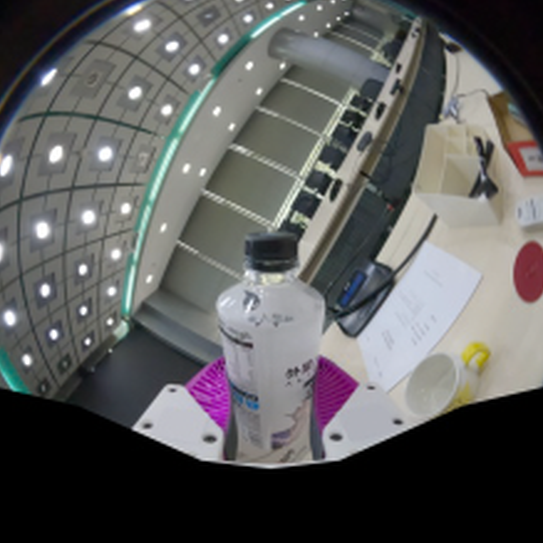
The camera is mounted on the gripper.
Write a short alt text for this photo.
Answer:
A fisheye view of a black-capped bottle in front of a desk and a room with many ceiling lights.
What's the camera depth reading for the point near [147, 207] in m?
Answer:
About 2.99 m.
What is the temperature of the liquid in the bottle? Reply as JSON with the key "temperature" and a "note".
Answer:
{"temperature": null, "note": "I can't tell the temperature of the liquid from a photo."}
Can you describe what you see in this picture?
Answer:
A bottle with a black cap stands upright at the gripper, with a light-coloured desk holding a mug, a sheet of paper and a box to the right, and a large room with dotted ceiling lights behind.
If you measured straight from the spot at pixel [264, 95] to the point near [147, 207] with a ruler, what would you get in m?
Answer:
About 4.26 m.
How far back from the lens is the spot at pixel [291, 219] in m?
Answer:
About 4.72 m.
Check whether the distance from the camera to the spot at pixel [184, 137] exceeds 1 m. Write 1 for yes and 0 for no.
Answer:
1
